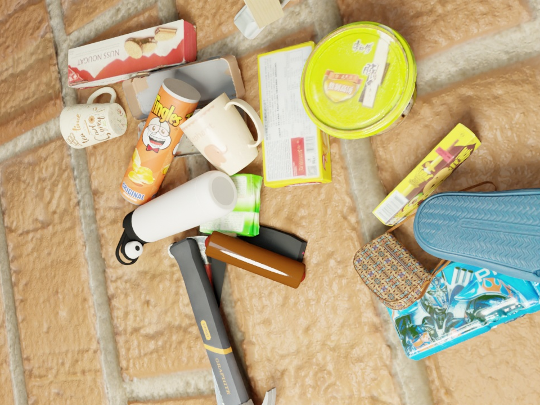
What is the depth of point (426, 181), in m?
0.637
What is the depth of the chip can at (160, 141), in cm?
83.7
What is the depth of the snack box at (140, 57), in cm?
92.1
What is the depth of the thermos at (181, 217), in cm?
80.4
